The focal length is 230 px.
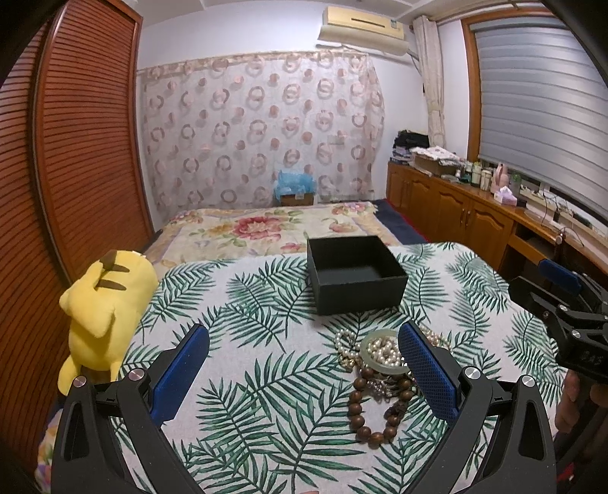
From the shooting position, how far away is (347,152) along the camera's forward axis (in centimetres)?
206.1

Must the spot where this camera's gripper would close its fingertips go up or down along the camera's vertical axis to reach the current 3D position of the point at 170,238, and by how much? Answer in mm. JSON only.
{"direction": "up", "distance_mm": 138}

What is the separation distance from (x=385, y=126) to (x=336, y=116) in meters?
0.528

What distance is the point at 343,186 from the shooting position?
2.215 metres

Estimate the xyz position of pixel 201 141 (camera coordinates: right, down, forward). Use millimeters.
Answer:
(-923, -1052, 1773)

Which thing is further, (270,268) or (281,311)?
(270,268)

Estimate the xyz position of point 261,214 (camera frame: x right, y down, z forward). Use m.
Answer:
(-0.258, -0.269, 1.406)

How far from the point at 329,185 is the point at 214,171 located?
1106mm

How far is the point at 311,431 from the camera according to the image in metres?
0.180

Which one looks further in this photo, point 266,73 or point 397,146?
point 397,146

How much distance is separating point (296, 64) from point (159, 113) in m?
1.325

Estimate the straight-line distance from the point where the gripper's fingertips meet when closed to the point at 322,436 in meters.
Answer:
0.143

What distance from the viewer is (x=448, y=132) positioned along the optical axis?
1670mm

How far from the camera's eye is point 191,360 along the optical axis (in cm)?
8.7

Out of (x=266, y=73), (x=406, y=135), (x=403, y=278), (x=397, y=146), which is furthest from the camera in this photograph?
(x=397, y=146)

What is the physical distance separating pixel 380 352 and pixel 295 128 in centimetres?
211.5

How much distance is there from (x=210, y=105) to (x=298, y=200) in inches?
47.67

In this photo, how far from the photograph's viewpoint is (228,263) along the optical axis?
42.8 centimetres

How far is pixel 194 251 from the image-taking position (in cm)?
100.5

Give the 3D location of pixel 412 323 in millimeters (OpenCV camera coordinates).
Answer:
(52, 31, 101)

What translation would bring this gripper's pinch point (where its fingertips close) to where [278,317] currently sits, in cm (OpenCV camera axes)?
(-3.5, 4.6, 18.7)

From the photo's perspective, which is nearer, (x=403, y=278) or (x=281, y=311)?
(x=403, y=278)

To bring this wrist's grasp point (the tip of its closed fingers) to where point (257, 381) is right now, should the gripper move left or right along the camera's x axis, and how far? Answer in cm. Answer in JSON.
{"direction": "left", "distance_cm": 5.1}

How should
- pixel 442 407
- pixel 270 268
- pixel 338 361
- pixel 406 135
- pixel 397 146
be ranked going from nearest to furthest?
pixel 442 407 → pixel 338 361 → pixel 270 268 → pixel 406 135 → pixel 397 146

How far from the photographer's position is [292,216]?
1.388m

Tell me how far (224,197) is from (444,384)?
7.399ft

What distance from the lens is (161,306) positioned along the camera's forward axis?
0.328 m
